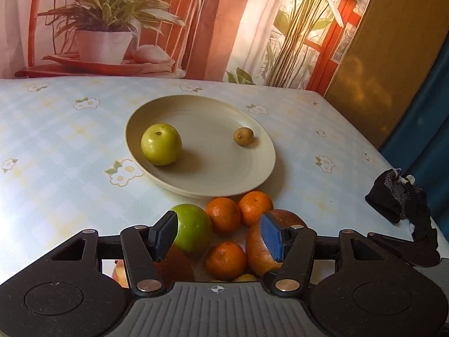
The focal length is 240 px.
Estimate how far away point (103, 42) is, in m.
0.441
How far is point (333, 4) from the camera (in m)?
0.505
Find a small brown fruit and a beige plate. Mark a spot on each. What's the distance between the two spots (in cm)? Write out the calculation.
Small brown fruit: at (243, 136), depth ≈ 32.3 cm
Beige plate: at (223, 174), depth ≈ 28.6 cm
Offset in the image plane ≈ 5.8 cm
Depth offset = 32.3 − 28.6 = 3.7 cm
Distance = √(offset in the image plane² + depth offset²) = √(5.8² + 3.7²) = 6.9 cm
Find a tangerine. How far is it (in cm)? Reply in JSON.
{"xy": [226, 261], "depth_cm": 18.2}
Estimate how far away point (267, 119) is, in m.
0.420
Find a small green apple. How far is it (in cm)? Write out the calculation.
Location: (161, 144)
Edge pixels: (158, 123), (164, 165)
Span in the image = √((164 − 158)² + (165 − 123)²) = 42 px
True span ≈ 4.7 cm
Distance = focal length × true span ÷ span in the image = 240 × 4.7 ÷ 42 = 26.9 cm
